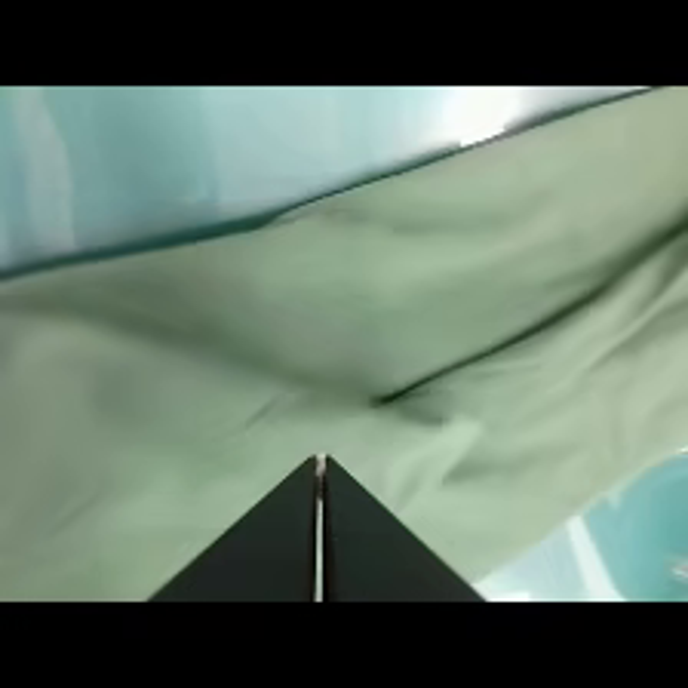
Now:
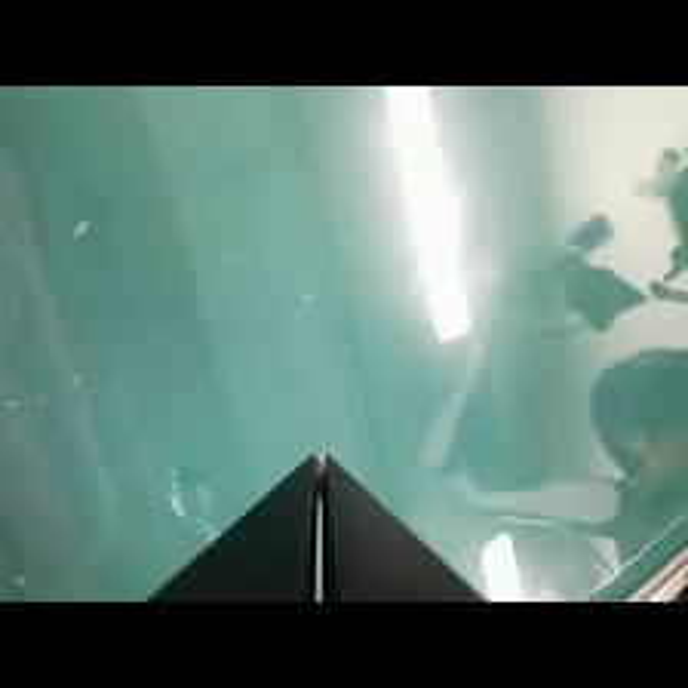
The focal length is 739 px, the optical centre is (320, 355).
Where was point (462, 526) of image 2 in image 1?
out of view
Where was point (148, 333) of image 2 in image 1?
out of view
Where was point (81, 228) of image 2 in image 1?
out of view
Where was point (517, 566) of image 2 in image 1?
out of view
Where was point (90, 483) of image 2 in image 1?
out of view
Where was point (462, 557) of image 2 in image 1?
out of view
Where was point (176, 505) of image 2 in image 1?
out of view
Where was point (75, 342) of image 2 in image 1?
out of view
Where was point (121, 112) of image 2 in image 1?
out of view
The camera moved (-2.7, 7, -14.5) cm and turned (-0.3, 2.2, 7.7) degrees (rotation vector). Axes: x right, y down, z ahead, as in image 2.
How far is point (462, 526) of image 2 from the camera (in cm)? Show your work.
Same point in image 1: out of view, so can't triangulate
Depth ≈ 53.0 cm
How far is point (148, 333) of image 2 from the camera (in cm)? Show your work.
Same point in image 1: out of view, so can't triangulate
Depth ≈ 38.8 cm
